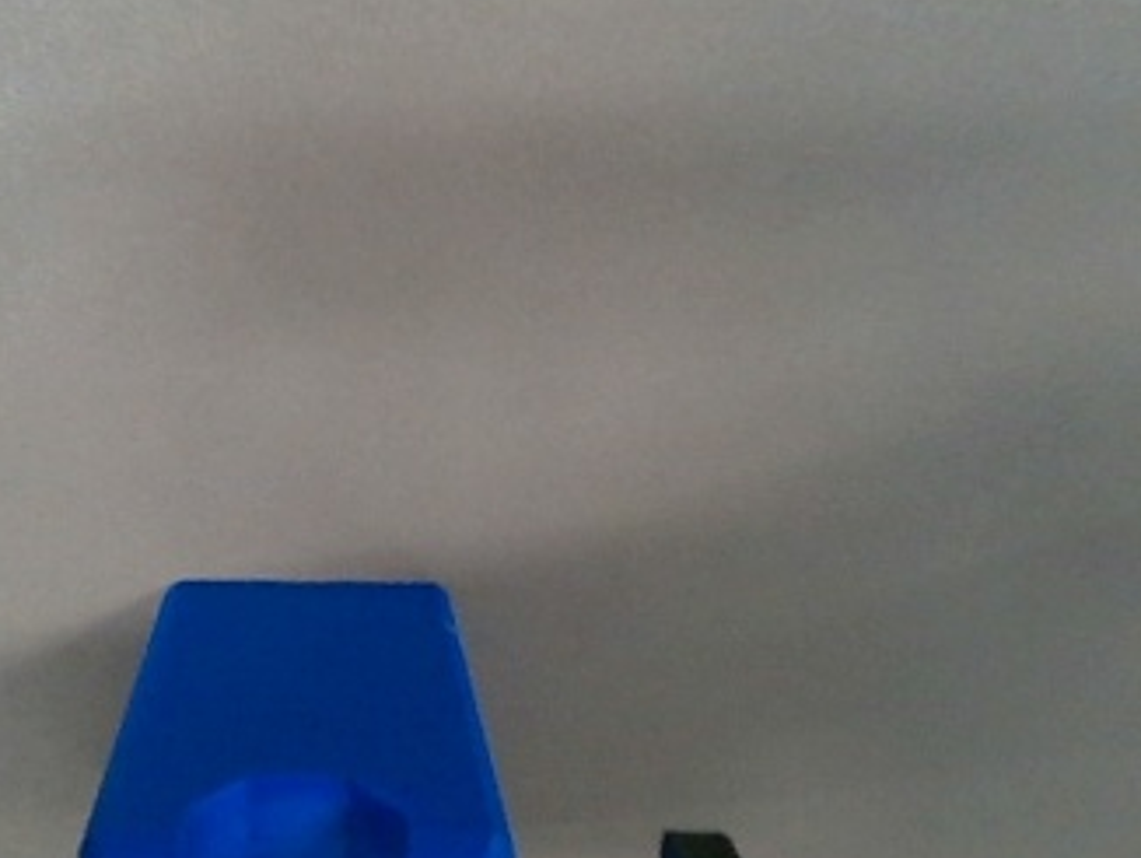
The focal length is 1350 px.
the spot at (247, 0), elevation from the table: 0.0 cm
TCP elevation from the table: 6.5 cm
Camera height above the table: 20.9 cm
